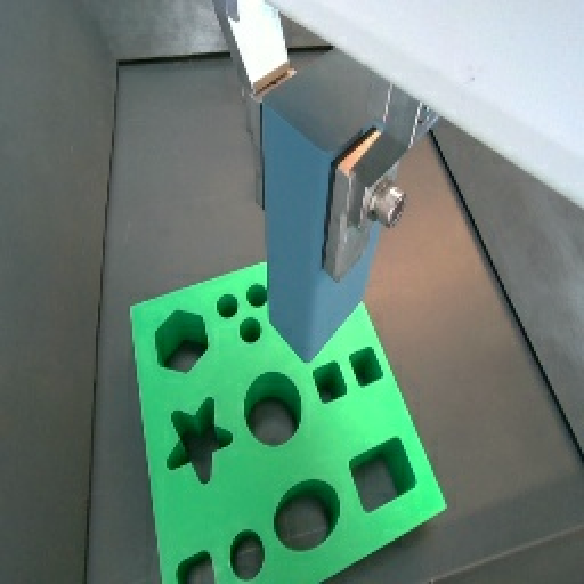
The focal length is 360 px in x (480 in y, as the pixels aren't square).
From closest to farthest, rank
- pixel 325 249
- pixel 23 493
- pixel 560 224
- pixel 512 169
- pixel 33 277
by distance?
pixel 325 249
pixel 23 493
pixel 33 277
pixel 560 224
pixel 512 169

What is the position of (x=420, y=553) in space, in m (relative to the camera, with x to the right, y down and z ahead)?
(0.126, 0.180, 0.327)

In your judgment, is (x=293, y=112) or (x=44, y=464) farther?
(x=44, y=464)

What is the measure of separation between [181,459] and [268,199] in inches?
9.64

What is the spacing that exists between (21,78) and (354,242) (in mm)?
479

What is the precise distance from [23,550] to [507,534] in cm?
41.9

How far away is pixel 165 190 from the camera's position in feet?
1.609

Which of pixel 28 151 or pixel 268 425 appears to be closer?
pixel 268 425

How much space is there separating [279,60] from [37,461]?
31.8cm

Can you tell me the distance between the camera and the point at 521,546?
13.22 inches

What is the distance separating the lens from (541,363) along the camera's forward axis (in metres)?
0.412

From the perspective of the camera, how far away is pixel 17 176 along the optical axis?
0.375 meters

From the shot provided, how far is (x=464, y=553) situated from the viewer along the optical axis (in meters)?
0.330

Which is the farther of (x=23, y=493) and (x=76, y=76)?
(x=76, y=76)

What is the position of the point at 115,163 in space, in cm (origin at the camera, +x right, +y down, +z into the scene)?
(-24.2, -14.1, 50.6)

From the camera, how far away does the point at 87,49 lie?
0.539 meters

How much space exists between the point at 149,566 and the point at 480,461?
329mm

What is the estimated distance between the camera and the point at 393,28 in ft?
0.243

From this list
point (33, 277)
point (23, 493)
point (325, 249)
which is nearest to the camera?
point (325, 249)

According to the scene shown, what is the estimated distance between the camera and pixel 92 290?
0.403 meters

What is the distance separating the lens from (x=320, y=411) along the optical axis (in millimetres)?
326

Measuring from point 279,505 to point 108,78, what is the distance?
0.540m

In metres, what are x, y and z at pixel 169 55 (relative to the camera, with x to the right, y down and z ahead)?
(-0.196, -0.305, 0.604)
